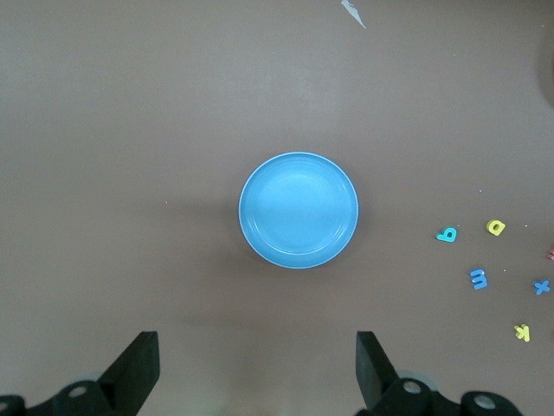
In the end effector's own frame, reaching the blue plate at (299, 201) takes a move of 4 cm right, 4 cm up and 41 cm forward.
